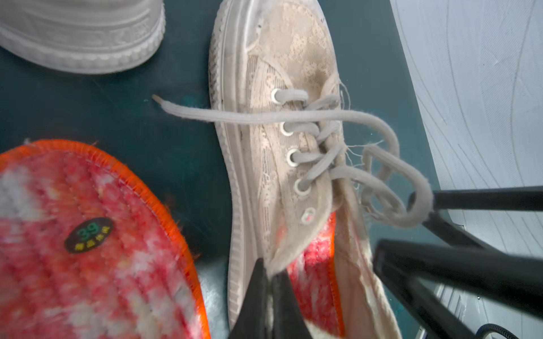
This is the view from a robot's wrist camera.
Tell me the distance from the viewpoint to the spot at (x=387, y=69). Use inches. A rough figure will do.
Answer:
11 inches.
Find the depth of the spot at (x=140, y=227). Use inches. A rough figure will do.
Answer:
4 inches.
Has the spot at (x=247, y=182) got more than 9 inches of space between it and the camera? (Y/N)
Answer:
N.
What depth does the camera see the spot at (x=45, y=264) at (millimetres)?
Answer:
80 millimetres.
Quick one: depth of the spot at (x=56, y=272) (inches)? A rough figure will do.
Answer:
3 inches.
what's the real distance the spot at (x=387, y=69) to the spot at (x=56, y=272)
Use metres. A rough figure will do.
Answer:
0.38 metres.
